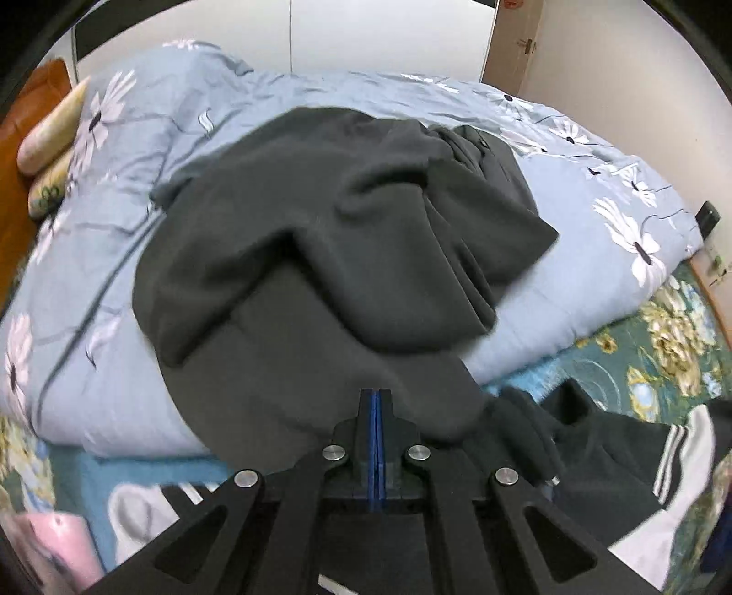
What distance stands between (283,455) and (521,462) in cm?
14.3

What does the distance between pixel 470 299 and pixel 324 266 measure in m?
0.096

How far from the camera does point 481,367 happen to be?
0.213 metres

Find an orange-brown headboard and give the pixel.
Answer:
(28, 105)

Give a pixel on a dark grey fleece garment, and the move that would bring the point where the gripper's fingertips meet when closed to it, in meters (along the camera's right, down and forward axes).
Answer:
[330, 256], offset (-0.022, -0.072, 0.028)

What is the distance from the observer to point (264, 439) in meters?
0.149

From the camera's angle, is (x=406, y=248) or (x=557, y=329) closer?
(x=406, y=248)

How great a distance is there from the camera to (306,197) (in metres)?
0.166

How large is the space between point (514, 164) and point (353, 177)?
20.2 cm

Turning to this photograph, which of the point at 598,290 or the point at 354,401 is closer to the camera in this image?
the point at 354,401

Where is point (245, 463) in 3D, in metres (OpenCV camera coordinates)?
(-0.076, 0.087, 0.146)

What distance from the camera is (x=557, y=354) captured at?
25.0cm

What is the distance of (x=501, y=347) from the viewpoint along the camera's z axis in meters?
0.215

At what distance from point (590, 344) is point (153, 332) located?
0.427 metres

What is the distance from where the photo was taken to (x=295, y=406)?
150 millimetres

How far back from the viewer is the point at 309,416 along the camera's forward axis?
0.485ft

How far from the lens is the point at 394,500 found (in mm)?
62

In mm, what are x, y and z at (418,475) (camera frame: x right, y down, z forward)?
(14, 43, 70)
